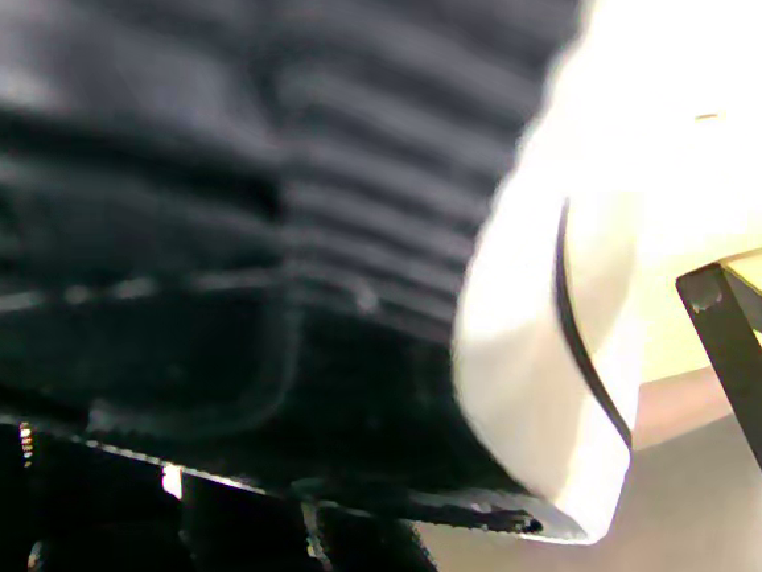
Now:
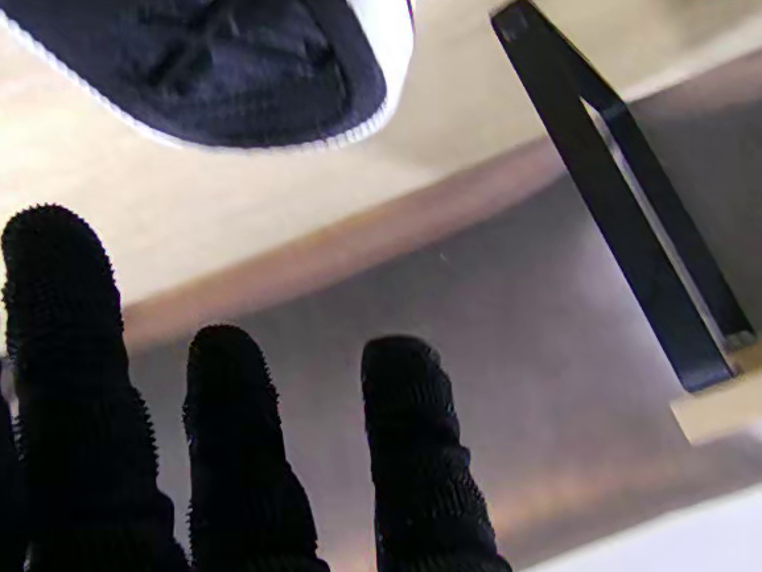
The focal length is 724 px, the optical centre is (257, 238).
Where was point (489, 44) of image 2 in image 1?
[672, 303]
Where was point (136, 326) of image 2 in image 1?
hidden
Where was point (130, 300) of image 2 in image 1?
hidden
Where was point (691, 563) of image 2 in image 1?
out of view
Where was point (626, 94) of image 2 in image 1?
out of view
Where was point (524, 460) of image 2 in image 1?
out of view
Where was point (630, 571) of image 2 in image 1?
out of view
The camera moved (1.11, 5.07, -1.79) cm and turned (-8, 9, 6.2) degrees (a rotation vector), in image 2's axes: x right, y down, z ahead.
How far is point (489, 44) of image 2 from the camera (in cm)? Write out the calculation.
Match in image 1: (672, 303)
Lens distortion: small
Without the rotation = (672, 303) rotated by (8, -9, -6.2) degrees = (532, 165)
Shift in y = 165 − 44 = 121 px
Pixels from centre = 165 − 238 = -73 px
Depth = (focal length × move down − pixels from centre × move ahead) / shift = (724 × 5.07 − (-73) × (-1.79)) / 121 = (3670.68 − 130.67) / 121 = 3540.01 / 121 = 29.3 cm
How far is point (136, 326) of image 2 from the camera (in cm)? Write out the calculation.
Match in image 1: hidden, so can't triangulate
Depth by eye ≈ 44.9 cm
